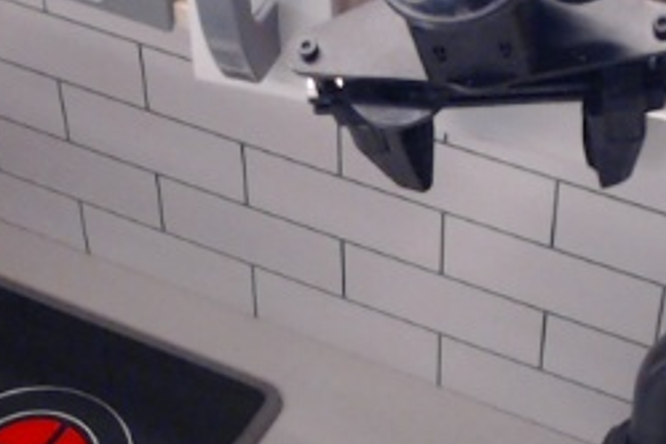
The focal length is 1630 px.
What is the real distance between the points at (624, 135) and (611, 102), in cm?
1.5
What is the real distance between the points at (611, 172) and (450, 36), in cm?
8.5
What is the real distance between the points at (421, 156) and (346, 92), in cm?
4.3
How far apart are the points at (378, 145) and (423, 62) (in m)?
0.042
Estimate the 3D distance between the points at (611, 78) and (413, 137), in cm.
6.3
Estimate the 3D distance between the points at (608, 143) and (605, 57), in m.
0.035
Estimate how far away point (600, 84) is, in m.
0.427
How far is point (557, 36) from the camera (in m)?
0.414
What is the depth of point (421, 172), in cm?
47.0
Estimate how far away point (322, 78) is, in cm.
42.8
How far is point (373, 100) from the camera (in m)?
0.436
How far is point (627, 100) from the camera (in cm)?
42.0
